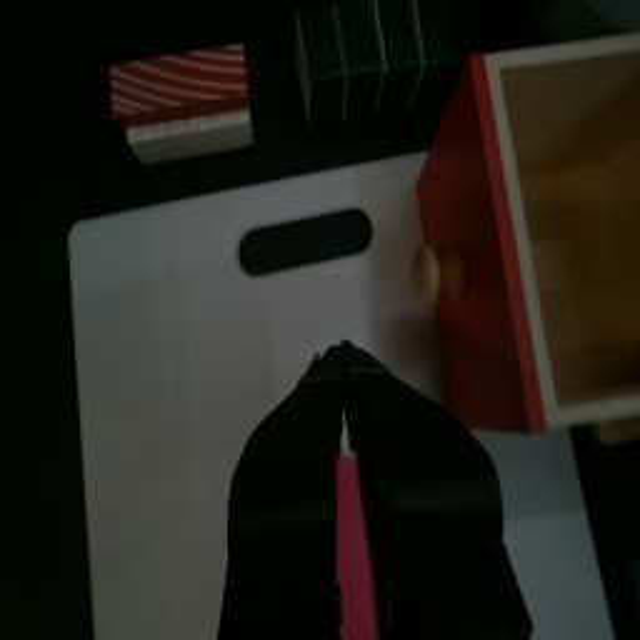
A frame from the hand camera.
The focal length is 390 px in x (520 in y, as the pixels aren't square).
**From this vantage point, how far off is pixel <38, 488>?
A: 26 centimetres B: 44 centimetres C: 74 centimetres**
A

**From this vantage point, how far off is pixel <231, 386>?
A: 15 centimetres B: 27 centimetres**
B

**From this vantage point, how far off is the white board at <176, 376>?
A: 27 centimetres B: 13 centimetres**
A

**From this vantage point, how far off is pixel <586, 188>?
A: 29 centimetres B: 42 centimetres C: 13 centimetres D: 20 centimetres**
A

